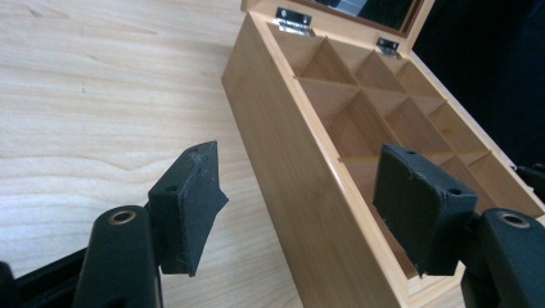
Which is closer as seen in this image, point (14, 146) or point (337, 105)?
point (14, 146)

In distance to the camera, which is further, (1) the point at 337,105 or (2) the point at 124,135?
(1) the point at 337,105

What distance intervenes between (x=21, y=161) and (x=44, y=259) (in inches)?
2.39

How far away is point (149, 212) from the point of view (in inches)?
2.75

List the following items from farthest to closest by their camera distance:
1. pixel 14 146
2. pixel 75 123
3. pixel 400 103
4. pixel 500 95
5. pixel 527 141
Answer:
1. pixel 500 95
2. pixel 527 141
3. pixel 400 103
4. pixel 75 123
5. pixel 14 146

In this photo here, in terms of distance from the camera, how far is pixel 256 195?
0.691 feet

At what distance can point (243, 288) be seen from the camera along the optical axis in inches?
6.55

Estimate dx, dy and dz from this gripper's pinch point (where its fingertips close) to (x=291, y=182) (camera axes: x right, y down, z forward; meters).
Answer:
(0.002, 0.012, 0.069)

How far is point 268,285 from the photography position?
6.82 inches

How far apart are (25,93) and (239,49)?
0.155m

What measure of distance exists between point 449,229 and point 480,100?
1409mm

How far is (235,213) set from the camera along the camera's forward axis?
0.194m

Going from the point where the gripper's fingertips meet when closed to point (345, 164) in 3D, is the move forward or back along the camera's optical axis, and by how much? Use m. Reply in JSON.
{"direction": "forward", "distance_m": 0.049}

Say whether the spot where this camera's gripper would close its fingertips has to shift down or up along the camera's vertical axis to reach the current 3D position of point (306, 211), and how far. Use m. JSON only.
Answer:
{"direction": "down", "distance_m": 0.028}

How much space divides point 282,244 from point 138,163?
0.367 feet

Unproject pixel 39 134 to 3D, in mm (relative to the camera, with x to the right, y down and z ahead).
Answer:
(-142, -12, 169)

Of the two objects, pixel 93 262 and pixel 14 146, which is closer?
pixel 93 262

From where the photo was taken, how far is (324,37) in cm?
25.9

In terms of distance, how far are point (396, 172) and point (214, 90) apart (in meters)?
0.207

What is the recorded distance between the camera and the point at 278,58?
0.651 feet

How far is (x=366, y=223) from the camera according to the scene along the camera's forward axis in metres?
0.138

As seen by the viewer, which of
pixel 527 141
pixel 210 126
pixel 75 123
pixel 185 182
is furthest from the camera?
pixel 527 141

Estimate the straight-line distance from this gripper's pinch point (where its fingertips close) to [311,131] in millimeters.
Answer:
57

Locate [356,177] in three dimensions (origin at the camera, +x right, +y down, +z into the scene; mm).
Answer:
(58, 16, 190)

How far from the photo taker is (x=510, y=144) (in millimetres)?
1069

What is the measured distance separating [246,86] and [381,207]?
0.535 feet

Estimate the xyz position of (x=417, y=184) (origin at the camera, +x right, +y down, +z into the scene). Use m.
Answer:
(0.041, 0.009, 0.078)
